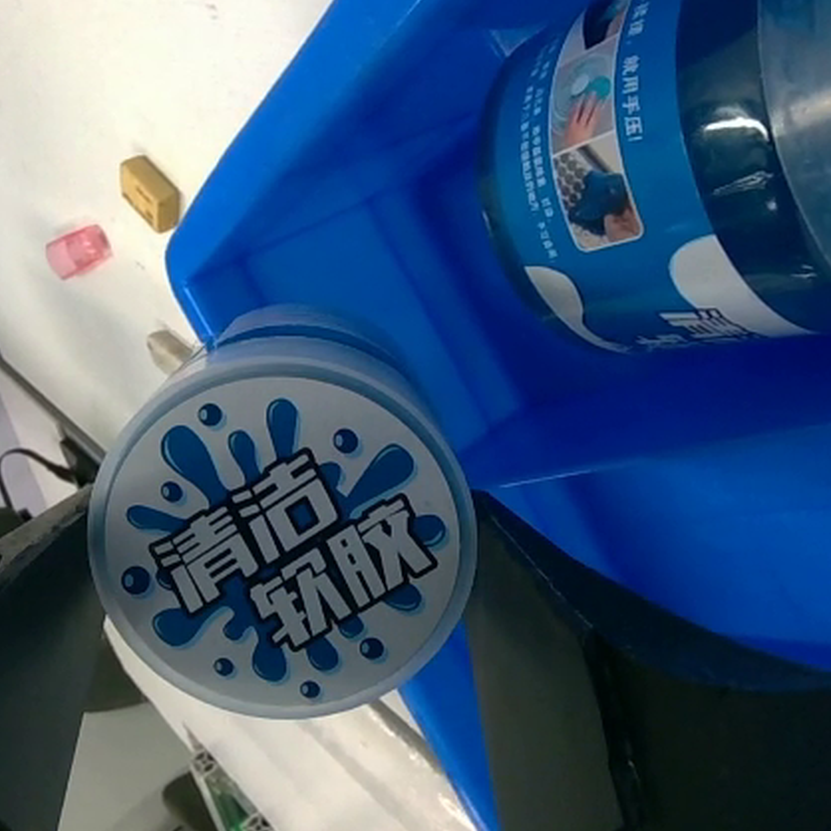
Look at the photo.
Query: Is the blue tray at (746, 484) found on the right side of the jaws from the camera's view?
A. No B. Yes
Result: B. Yes
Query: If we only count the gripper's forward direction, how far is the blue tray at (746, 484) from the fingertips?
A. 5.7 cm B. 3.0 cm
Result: B. 3.0 cm
